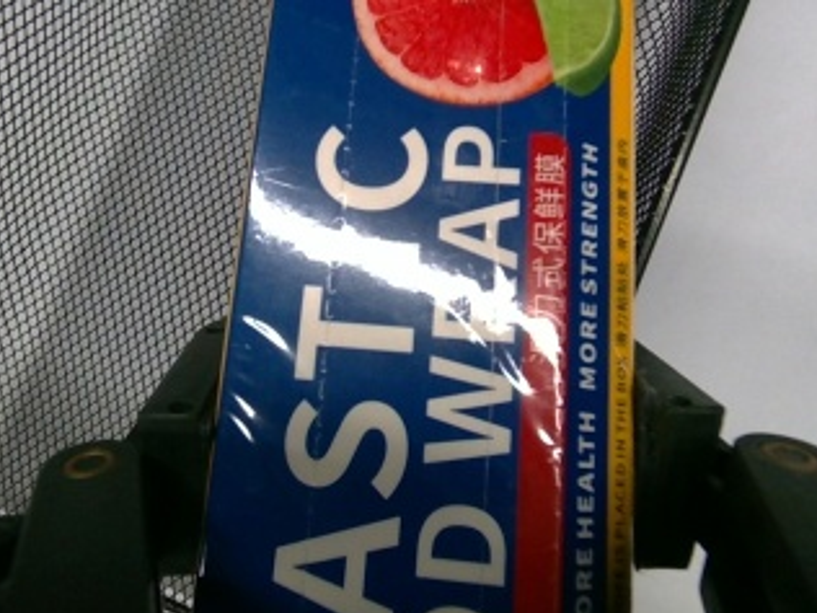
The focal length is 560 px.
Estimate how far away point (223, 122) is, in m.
0.201
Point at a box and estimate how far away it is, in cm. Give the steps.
Location: (417, 389)
Edge pixels: (231, 310), (632, 310)
Span in the image = 632 - 231 = 401 px
Real span: about 4.8 cm
Depth = focal length * real span / span in the image = 560 * 4.8 / 401 = 6.7 cm
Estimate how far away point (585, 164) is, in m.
0.068
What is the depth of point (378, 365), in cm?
6.6
